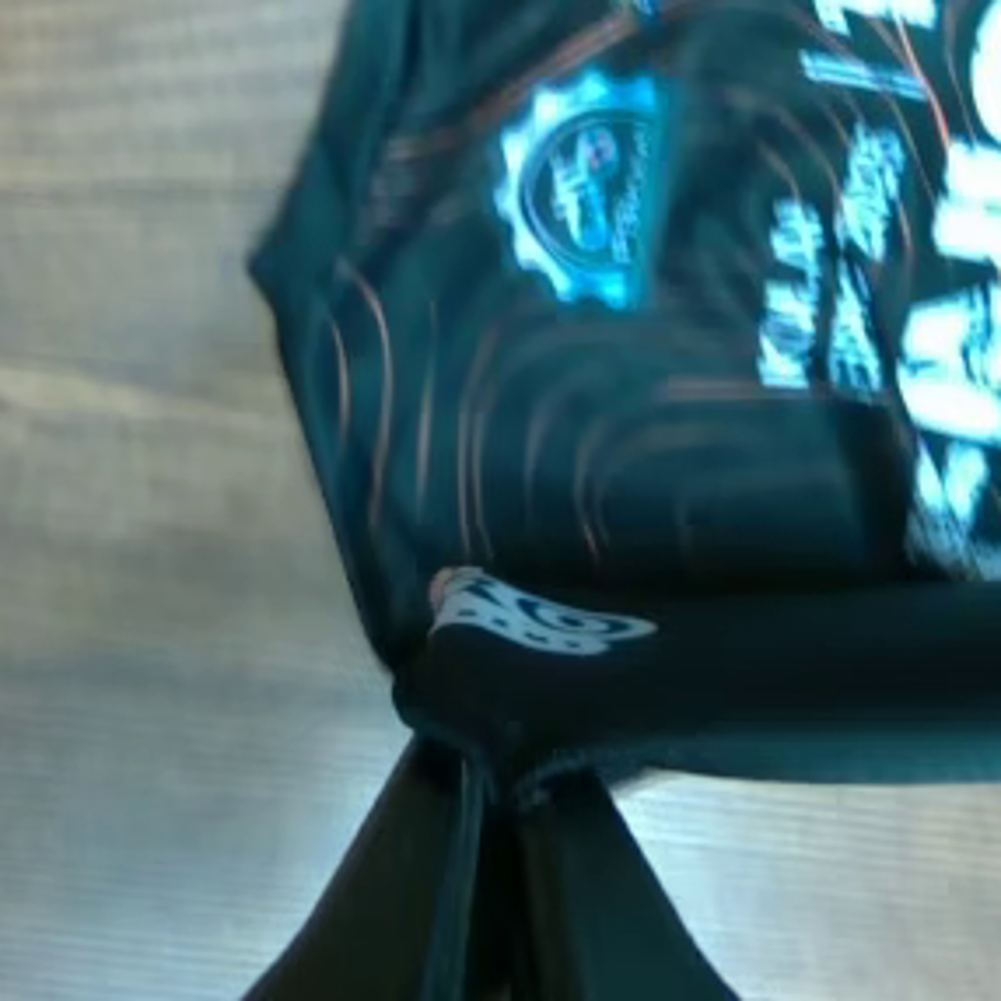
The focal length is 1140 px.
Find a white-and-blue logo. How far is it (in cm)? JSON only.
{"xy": [582, 145], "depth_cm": 27.9}
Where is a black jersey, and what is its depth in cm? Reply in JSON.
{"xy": [957, 201], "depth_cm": 28.5}
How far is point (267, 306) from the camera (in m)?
0.28
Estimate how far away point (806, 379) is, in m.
0.29
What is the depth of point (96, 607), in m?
0.28
